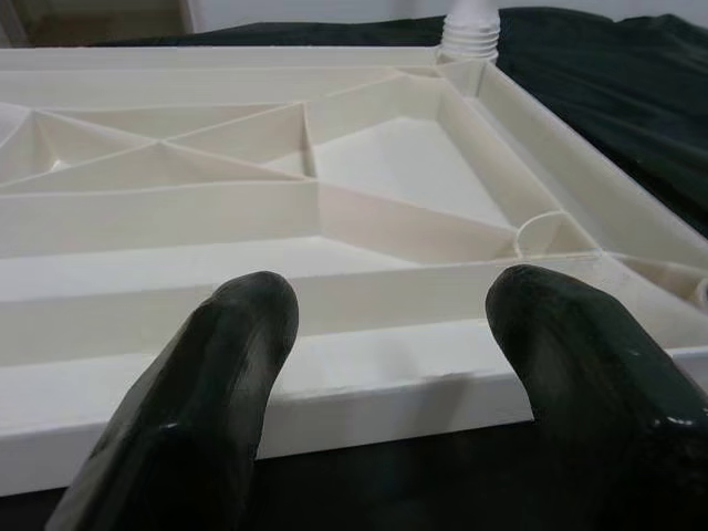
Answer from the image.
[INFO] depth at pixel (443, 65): 343 mm
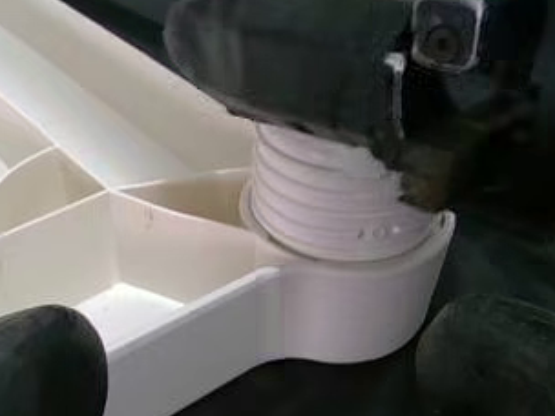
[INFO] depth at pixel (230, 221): 201 mm
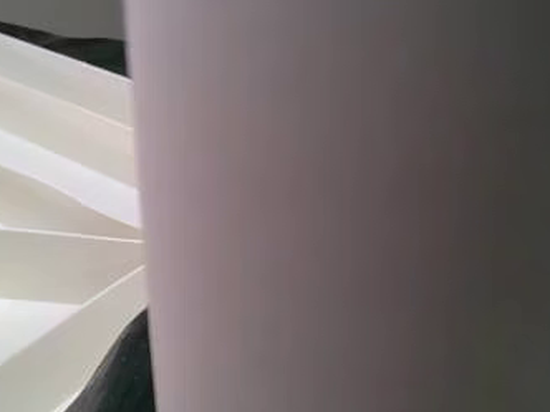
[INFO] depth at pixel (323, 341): 50 mm
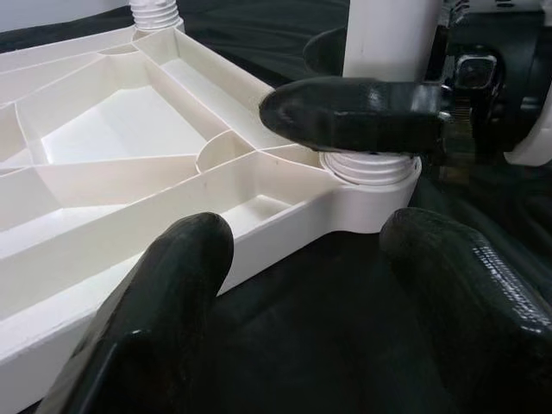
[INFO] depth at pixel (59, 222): 205 mm
